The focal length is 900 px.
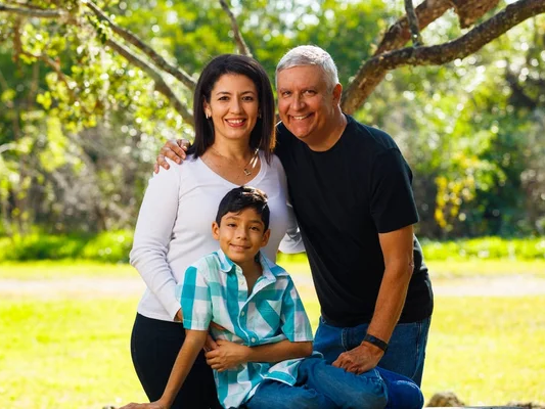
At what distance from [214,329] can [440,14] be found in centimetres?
311

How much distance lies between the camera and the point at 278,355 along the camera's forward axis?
310 centimetres

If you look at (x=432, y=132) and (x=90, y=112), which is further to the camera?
(x=432, y=132)

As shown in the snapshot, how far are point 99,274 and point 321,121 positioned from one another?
462 inches

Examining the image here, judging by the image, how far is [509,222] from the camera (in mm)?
18151

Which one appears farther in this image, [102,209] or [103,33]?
[102,209]

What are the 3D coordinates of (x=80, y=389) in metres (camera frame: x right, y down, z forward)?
(-1.59, 1.52, 7.40)

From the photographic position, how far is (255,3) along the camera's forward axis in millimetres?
20216

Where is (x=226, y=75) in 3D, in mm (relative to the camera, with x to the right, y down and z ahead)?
(-167, -470, 3258)

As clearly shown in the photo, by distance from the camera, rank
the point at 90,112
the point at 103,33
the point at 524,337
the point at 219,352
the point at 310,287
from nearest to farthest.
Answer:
the point at 219,352
the point at 103,33
the point at 90,112
the point at 524,337
the point at 310,287

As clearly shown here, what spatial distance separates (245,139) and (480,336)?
704 centimetres

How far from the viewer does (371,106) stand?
19832mm

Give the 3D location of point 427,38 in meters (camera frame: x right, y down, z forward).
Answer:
(3.30, -3.53, 19.09)

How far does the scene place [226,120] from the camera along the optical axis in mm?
3264

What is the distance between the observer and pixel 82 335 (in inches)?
389

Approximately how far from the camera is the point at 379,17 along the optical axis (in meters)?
19.6

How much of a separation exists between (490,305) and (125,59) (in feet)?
22.6

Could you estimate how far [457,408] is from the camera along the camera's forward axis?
4.23 m

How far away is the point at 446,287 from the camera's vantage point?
1320 centimetres

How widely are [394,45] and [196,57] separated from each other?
48.6 ft

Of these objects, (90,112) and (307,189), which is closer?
(307,189)

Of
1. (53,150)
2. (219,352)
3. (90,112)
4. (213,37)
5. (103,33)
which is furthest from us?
(213,37)

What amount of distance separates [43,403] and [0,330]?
343 cm
